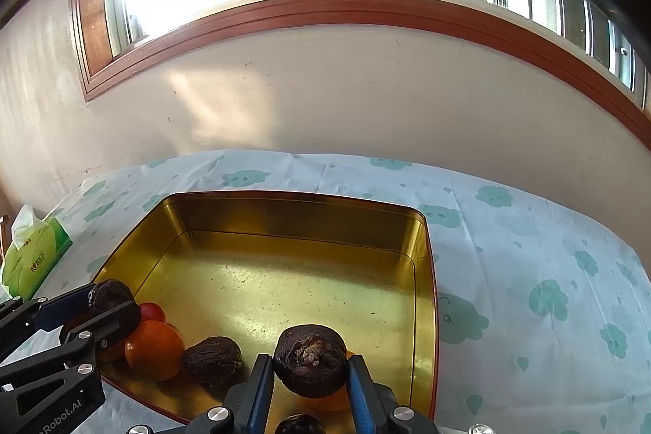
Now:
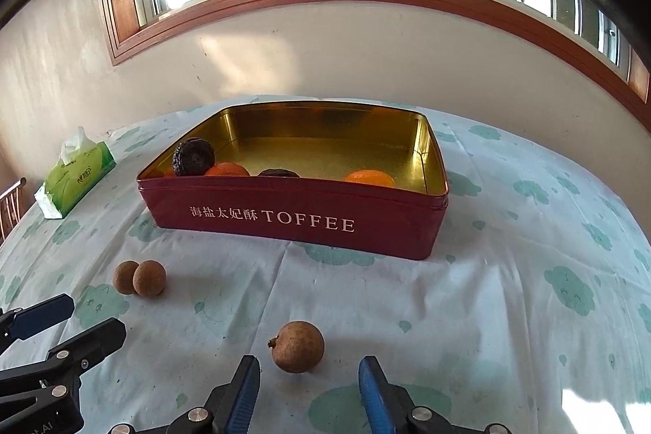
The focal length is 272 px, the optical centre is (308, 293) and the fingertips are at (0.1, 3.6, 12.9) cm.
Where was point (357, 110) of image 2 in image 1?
[337, 205]
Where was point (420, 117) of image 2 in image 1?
[415, 215]
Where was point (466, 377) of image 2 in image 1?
out of view
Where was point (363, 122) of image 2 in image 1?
[344, 219]
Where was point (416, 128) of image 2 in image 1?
[410, 228]
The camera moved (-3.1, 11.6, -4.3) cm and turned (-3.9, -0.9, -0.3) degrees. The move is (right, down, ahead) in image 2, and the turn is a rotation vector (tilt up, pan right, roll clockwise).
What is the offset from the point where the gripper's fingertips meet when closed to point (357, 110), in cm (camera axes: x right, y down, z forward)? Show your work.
Match in image 1: (337, 205)
Lens distortion: too large to triangulate
Depth ≈ 24.2 cm
Right of the camera ≈ 5.3 cm
Down from the camera ≈ -19.9 cm
Offset = (right, down, depth) - fingertips = (5.3, -19.9, 24.2) - (0.1, 3.6, 12.9) = (5.2, -23.5, 11.3) cm
Between the fingers? no
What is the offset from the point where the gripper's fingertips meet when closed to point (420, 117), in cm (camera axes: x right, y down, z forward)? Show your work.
Match in image 1: (415, 215)
Lens distortion: too large to triangulate
Depth ≈ 22.1 cm
Right of the camera ≈ 11.6 cm
Down from the camera ≈ -18.3 cm
Offset = (right, down, depth) - fingertips = (11.6, -18.3, 22.1) - (0.1, 3.6, 12.9) = (11.5, -21.9, 9.2) cm
Between the fingers? no
